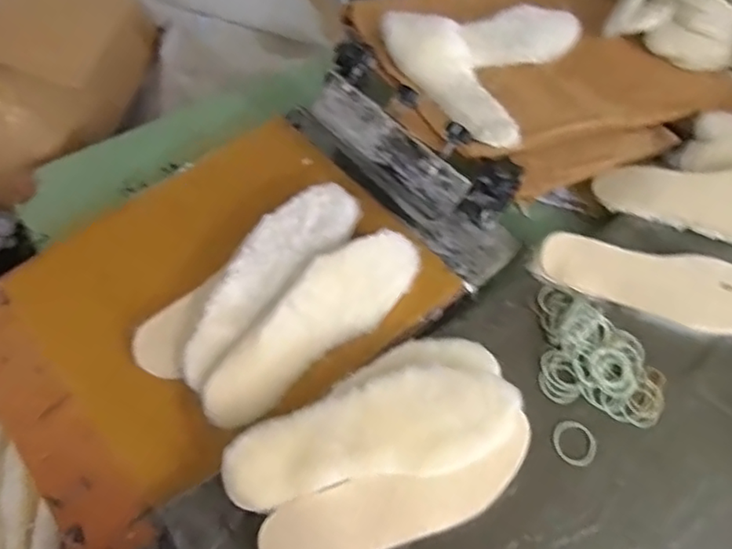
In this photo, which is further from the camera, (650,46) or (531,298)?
(650,46)

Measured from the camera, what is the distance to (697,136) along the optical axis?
31.93 inches

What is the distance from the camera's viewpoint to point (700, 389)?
643mm

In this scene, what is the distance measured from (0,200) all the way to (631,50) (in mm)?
951

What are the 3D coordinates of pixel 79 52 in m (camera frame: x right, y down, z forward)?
(-0.406, -0.315, 0.851)

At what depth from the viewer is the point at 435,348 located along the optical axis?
2.035 ft

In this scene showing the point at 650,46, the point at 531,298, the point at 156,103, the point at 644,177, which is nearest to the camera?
the point at 531,298

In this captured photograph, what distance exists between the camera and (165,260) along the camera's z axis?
710 mm

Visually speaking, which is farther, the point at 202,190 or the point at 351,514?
the point at 202,190

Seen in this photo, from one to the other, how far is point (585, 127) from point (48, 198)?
2.347 ft

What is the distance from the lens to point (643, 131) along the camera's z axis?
807 mm

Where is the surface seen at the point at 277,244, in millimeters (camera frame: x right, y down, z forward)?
(-99, -34, 669)

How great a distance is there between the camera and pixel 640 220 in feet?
2.451

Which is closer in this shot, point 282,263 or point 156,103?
point 282,263

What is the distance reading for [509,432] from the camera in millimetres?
568

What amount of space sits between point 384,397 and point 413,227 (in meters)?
0.260

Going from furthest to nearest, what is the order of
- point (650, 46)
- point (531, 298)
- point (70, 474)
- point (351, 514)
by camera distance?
point (650, 46) > point (531, 298) > point (70, 474) > point (351, 514)

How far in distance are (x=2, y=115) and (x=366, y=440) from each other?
26.29 inches

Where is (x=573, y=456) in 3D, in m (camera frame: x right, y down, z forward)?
(0.209, 0.183, 0.605)

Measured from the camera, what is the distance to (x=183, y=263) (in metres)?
0.715

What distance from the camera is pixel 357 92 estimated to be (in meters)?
0.730

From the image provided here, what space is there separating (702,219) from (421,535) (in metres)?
0.518

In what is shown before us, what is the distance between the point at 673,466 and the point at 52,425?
62.8cm
